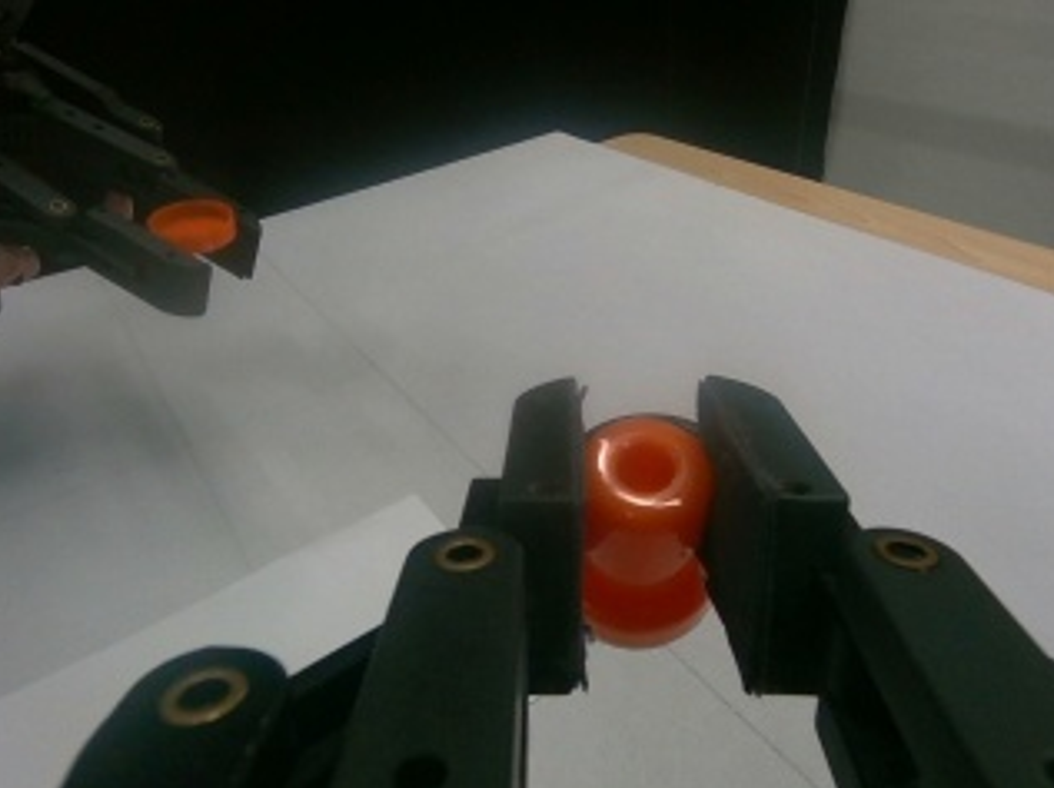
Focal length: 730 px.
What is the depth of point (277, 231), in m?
0.512
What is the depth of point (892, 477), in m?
0.277
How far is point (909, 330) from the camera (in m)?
0.359
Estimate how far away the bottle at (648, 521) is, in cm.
9.5
